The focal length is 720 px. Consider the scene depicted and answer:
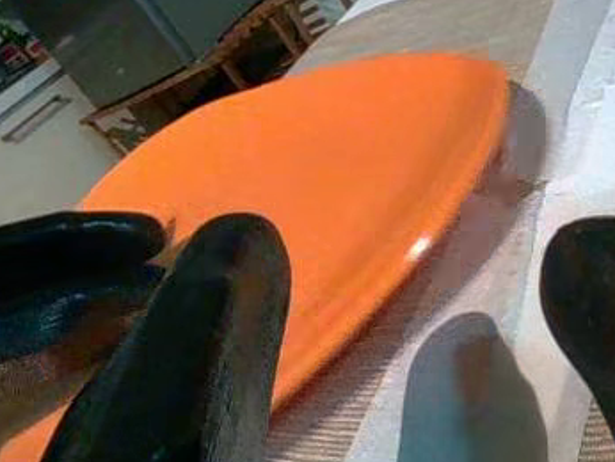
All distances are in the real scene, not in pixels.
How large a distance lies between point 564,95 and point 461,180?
49 millimetres

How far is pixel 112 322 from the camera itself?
20.3 cm

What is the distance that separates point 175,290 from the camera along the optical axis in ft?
0.258

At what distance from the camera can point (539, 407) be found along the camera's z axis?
0.113 meters

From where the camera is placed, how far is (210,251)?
3.46 inches

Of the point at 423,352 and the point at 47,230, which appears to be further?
the point at 47,230

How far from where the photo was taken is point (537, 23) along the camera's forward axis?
0.236 meters

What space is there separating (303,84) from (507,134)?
0.381 feet

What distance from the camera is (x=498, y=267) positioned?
0.146 m

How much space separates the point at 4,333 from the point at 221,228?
11.9cm

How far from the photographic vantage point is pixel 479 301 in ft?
0.465

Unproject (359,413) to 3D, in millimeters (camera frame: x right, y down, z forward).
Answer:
(10, 34, 137)

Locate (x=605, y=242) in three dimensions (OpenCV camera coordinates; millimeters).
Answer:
(38, 2, 89)

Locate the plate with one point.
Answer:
(342, 169)

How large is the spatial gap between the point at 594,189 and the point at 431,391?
0.057 m

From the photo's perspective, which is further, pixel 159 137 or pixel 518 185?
pixel 159 137

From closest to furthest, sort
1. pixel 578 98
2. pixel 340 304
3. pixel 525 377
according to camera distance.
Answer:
1. pixel 525 377
2. pixel 340 304
3. pixel 578 98

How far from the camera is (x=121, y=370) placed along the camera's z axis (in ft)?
0.223
